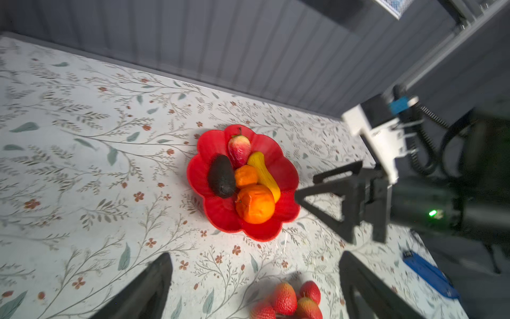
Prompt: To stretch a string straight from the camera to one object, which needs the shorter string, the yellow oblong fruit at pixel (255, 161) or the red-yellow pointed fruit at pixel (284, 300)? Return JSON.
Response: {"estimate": "the red-yellow pointed fruit"}

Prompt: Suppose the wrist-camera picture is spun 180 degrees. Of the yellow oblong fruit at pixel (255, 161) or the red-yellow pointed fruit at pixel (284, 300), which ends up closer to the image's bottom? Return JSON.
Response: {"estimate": "the yellow oblong fruit"}

